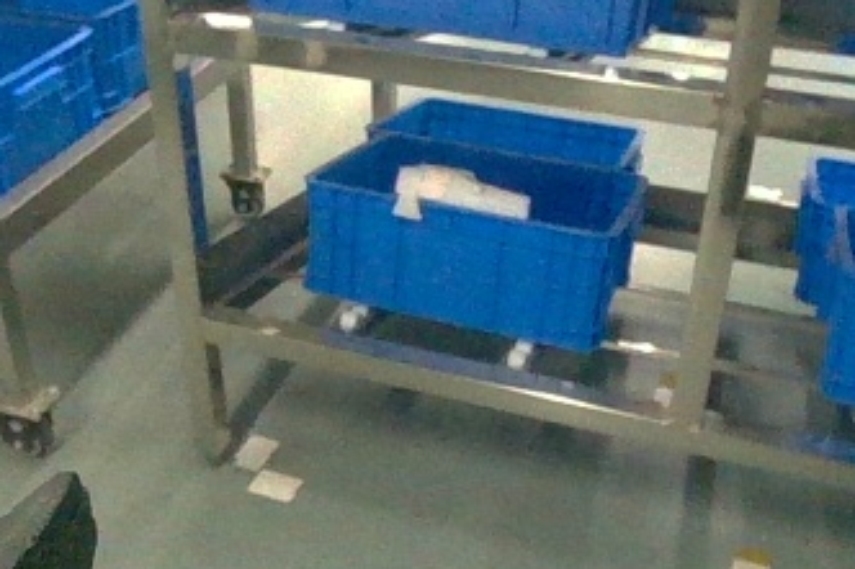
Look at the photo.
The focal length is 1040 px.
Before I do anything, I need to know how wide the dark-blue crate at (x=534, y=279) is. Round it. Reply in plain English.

The breadth of the dark-blue crate at (x=534, y=279) is about 0.4 metres.

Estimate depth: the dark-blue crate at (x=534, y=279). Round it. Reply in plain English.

The z-distance from the camera to the dark-blue crate at (x=534, y=279) is 1.3 metres.

